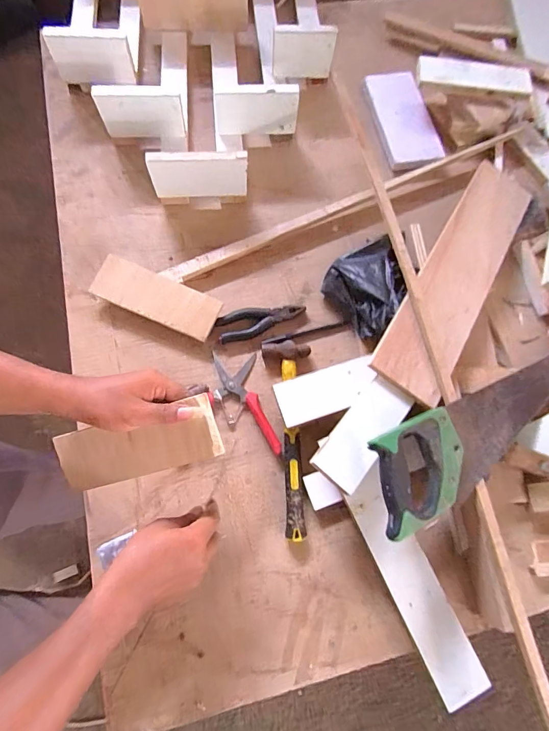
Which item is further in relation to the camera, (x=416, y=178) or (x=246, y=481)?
(x=416, y=178)

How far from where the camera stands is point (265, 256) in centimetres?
65.6

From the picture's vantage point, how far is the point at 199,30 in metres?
0.757

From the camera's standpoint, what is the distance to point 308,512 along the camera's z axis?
538 millimetres

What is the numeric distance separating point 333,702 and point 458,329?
1.108 metres

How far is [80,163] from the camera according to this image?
672 millimetres

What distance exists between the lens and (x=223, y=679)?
0.478 meters

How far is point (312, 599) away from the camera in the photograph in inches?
20.04

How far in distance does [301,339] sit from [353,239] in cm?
21.0

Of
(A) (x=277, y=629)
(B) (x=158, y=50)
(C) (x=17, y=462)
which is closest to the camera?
(A) (x=277, y=629)

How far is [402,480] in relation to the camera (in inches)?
17.47

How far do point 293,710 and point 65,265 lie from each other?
1.273m

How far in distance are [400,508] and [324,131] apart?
27.20 inches

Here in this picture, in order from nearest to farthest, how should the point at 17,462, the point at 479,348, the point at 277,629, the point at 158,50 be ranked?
the point at 277,629 → the point at 479,348 → the point at 17,462 → the point at 158,50

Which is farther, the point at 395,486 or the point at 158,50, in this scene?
the point at 158,50

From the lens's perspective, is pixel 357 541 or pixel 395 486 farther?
pixel 357 541

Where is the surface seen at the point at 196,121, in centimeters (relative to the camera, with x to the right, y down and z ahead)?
(-15.5, -48.2, 74.5)

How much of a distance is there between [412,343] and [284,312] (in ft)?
0.665

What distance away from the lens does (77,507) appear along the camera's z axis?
2.712ft

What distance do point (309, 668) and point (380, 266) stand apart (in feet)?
1.879

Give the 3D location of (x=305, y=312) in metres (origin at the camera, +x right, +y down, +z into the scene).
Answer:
(0.051, -0.088, 0.620)

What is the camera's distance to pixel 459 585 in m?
0.523

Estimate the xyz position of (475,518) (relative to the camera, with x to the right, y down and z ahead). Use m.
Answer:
(0.259, 0.197, 0.487)
